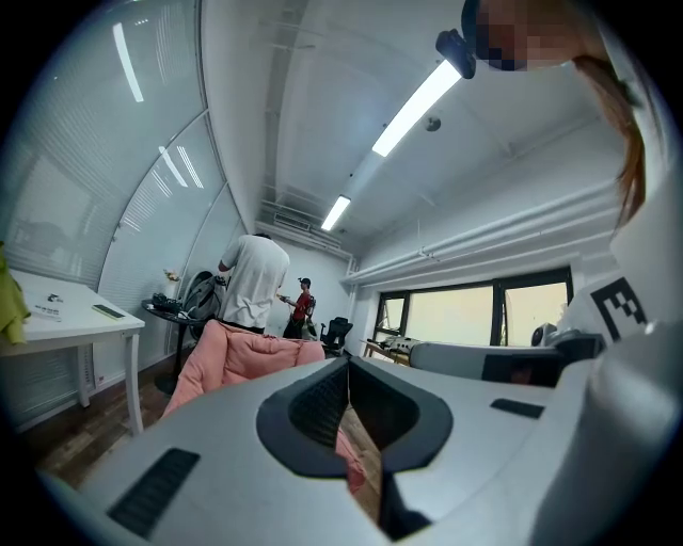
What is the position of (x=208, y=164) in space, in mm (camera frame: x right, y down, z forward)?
(-1485, -1236, 1247)

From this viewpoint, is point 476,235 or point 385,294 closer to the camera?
point 476,235

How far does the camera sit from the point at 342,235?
13.738 feet

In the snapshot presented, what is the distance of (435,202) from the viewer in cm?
232.5

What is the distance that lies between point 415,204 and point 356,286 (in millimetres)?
2472

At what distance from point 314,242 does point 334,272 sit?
984mm

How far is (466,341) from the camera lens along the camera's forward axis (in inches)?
67.32

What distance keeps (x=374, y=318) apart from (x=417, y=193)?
8.957 feet

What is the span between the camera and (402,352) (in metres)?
1.547

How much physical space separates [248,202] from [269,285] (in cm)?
252.1

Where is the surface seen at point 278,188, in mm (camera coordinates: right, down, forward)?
(-1415, -1911, 3075)

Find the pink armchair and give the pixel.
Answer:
(239, 358)

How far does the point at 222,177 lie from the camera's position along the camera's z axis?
5.313 feet

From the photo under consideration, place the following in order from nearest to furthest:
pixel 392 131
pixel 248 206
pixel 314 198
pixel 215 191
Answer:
1. pixel 392 131
2. pixel 215 191
3. pixel 248 206
4. pixel 314 198

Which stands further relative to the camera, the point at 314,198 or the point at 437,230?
the point at 314,198

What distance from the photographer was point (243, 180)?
86.05 inches

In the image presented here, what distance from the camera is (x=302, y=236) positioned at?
392.8 centimetres

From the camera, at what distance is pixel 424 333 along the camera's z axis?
7.919 feet
